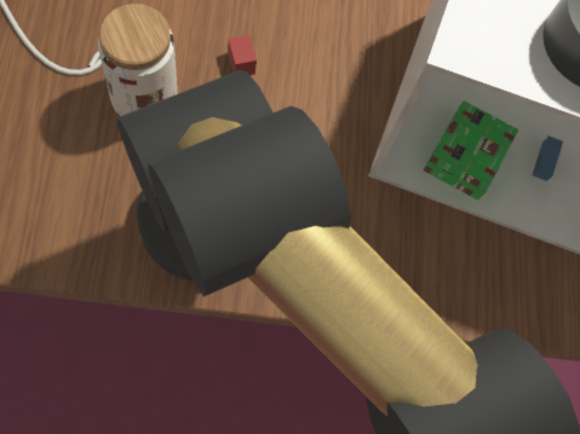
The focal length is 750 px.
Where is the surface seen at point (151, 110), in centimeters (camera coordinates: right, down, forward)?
(-11.6, -8.9, 62.3)

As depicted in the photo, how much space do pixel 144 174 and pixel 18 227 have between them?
275 millimetres

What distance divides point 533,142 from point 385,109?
177 mm

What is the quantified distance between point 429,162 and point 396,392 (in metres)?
0.368

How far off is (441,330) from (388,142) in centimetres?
27.9

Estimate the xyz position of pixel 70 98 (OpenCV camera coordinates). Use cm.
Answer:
(-25.9, -14.0, 87.2)

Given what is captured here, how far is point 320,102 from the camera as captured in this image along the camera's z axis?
35.60 inches

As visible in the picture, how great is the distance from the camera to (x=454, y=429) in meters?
0.538

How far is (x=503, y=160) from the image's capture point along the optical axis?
2.934 feet

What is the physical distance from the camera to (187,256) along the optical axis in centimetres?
55.7

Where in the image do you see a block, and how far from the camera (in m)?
(241, 55), 0.879 m

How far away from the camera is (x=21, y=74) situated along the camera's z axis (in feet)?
2.874

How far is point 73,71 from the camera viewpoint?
87.7cm

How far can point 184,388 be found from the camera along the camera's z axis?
1.457 metres

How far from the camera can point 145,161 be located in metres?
0.596
